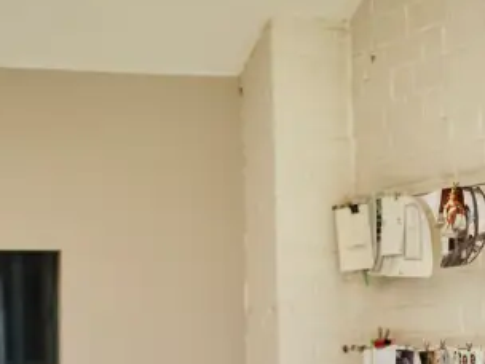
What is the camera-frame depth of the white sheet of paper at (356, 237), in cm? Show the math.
Edges: (351, 203), (359, 271)
Actual size parallel to the image plane: about 20.2 cm
Apparent size = sqrt((359 - 351)^2 + (271 - 203)^2) = 68 px
Focal length: about 1420 px
Depth = focal length * actual size / apparent size = 1420 * 20.2 / 68 = 421.8 cm
